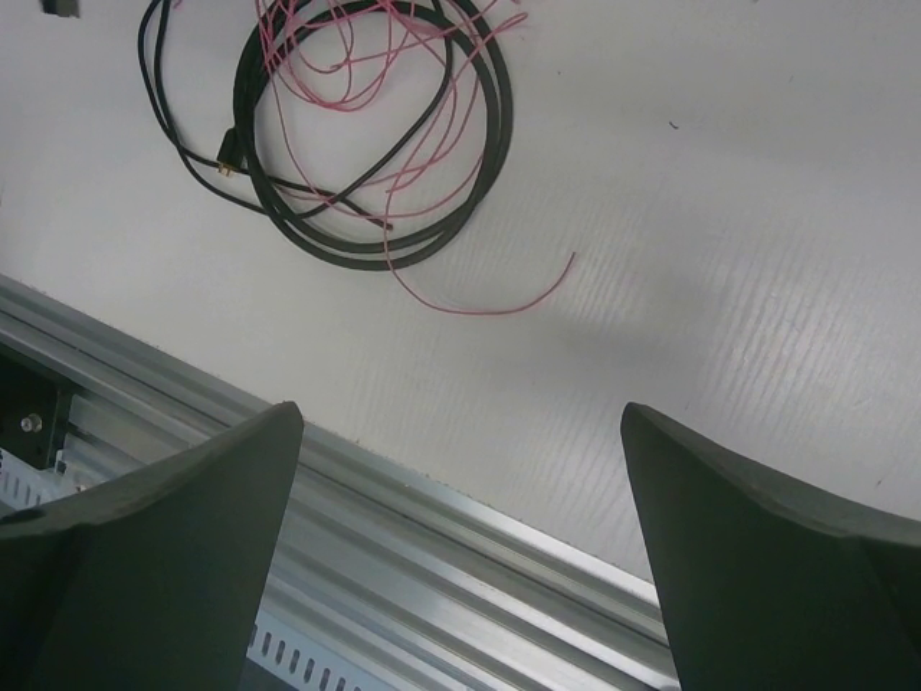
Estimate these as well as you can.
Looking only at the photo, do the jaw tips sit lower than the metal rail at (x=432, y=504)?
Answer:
Nope.
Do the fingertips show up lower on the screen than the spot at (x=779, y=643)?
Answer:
Nope.
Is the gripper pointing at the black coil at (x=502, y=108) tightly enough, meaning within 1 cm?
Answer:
nope
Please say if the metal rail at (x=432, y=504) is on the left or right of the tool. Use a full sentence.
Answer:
To line up with the metal rail at (x=432, y=504), the gripper must shift left.
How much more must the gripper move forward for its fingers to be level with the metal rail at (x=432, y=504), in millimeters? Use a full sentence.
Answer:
To be level with the metal rail at (x=432, y=504), the gripper must still advance 50 mm.
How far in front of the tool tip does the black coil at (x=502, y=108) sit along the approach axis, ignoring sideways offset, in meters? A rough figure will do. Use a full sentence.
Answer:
Measured along the approach axis, the fingertips are short of the black coil at (x=502, y=108) by 0.18 m.
